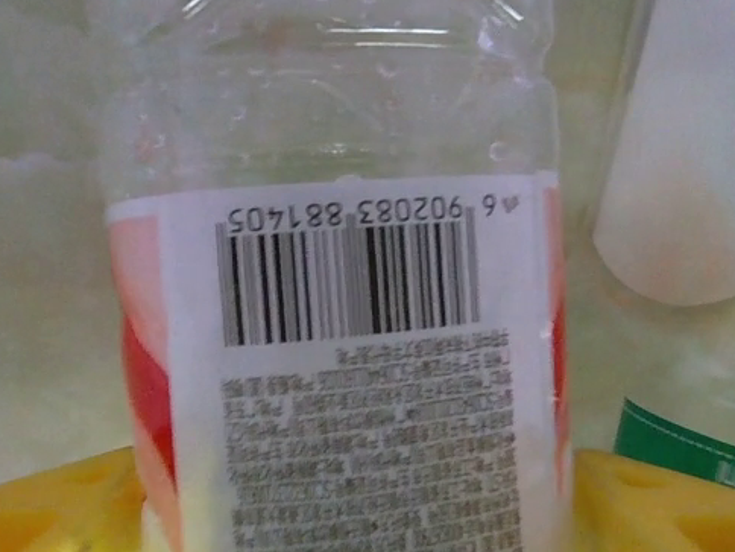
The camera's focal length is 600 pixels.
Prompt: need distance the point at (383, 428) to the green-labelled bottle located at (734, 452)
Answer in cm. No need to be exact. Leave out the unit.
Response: 6

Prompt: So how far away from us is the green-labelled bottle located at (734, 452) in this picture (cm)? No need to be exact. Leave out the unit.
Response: 9

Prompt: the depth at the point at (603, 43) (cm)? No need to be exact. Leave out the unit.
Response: 13

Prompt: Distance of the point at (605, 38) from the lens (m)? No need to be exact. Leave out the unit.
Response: 0.13

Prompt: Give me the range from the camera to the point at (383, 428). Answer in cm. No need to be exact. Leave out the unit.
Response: 7

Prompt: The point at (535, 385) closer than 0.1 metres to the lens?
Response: Yes.

